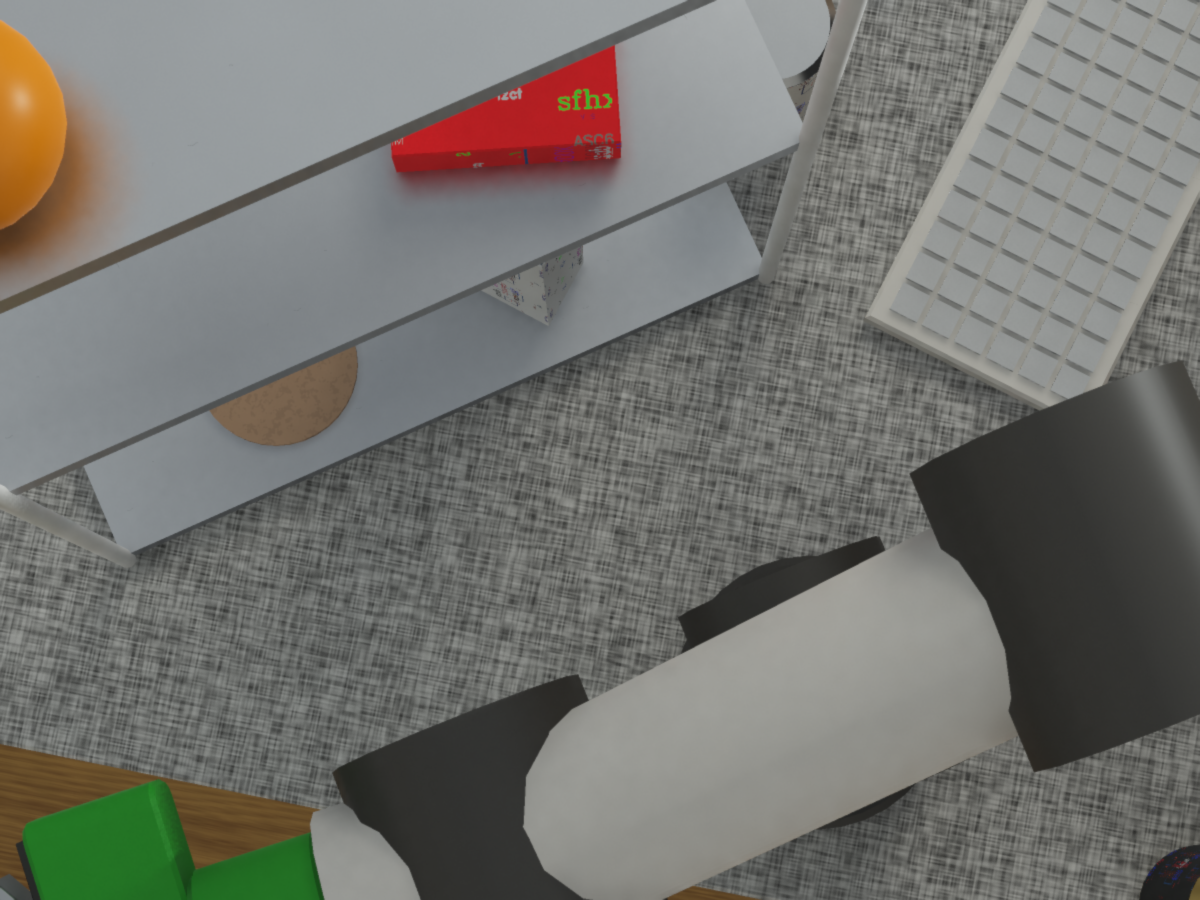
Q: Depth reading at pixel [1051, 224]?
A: The depth is 4.6 ft.
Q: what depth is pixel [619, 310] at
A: The depth is 4.6 ft.
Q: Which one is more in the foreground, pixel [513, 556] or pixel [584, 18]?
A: It looks like pixel [584, 18] is nearer.
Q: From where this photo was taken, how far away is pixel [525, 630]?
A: 4.6 ft or so.
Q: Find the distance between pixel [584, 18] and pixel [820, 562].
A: It comes to 1.6 ft.
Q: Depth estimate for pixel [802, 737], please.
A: Roughly 3.2 ft.
